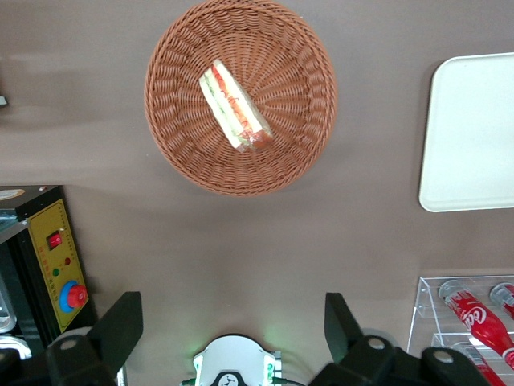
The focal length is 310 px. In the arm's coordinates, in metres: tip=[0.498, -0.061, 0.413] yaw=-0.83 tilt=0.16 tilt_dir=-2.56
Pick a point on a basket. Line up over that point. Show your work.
Basket: pixel (270, 50)
Spot straight below the gripper: (256, 153)
Error right in the image ≈ 0.024 m
Error up in the image ≈ 0.162 m
Image right, in the arm's axes = (cos(yaw), sin(yaw)) = (cos(-0.83), sin(-0.83)) = (0.675, -0.738)
Image up, in the arm's axes = (-sin(yaw), cos(yaw)) = (0.738, 0.675)
Move = error right × image right + error up × image up = 0.024 × (0.675, -0.738) + 0.162 × (0.738, 0.675) = (0.136, 0.092) m
Goal = tip + move = (0.498, -0.061) + (0.136, 0.092) = (0.634, 0.031) m
Length of the move = √(0.136² + 0.092²) = 0.164 m
Lined up to begin with (within 0.02 m)? 0.164 ≥ 0.02, so no
